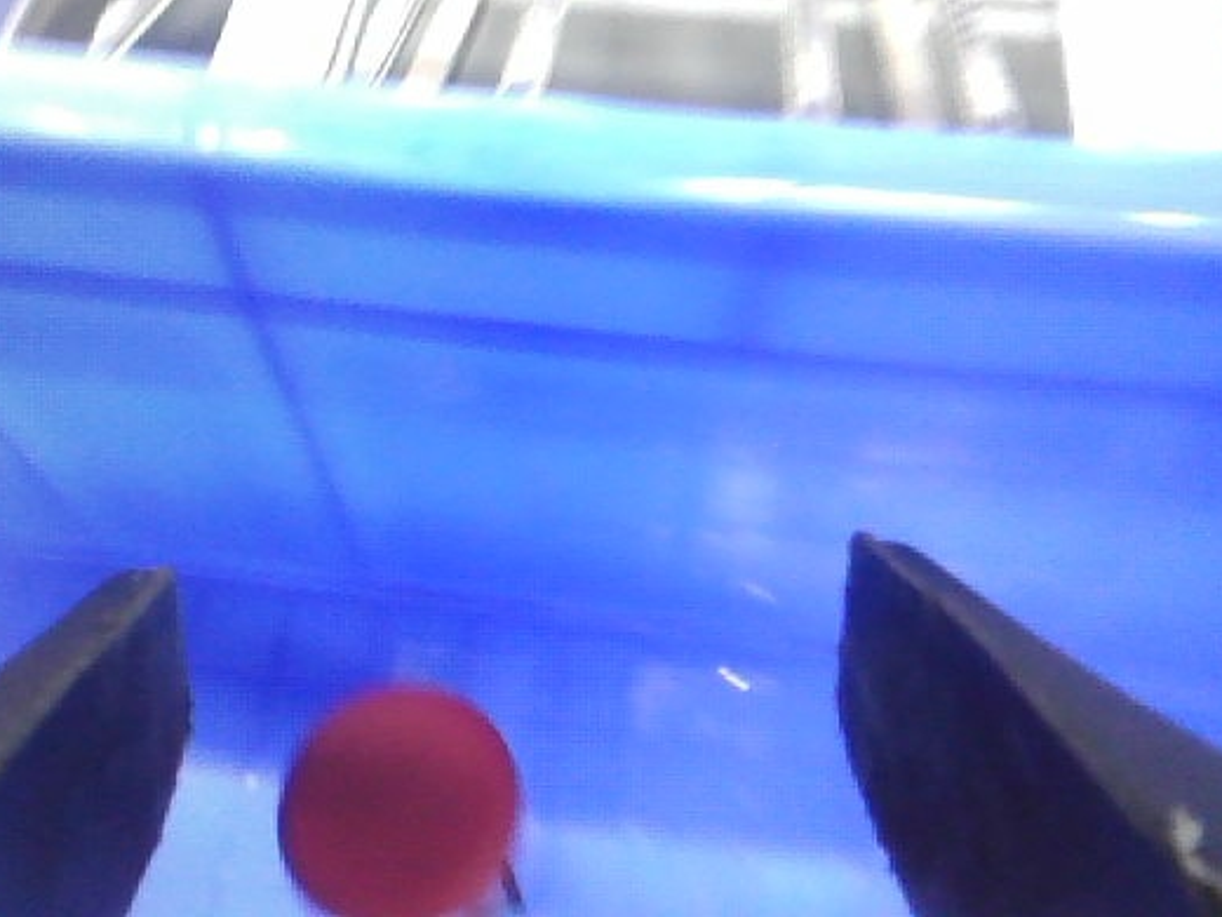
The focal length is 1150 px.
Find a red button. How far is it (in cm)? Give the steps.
Location: (398, 798)
Endpoints: (283, 801), (518, 801)
Size in pixels = 518 - 283 = 235 px
True size ≈ 3.8 cm
Distance from the camera = focal length · true size / size in pixels = 1150 · 3.8 / 235 = 18.6 cm
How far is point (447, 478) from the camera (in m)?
0.22
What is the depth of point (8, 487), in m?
0.26
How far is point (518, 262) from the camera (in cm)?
16.0
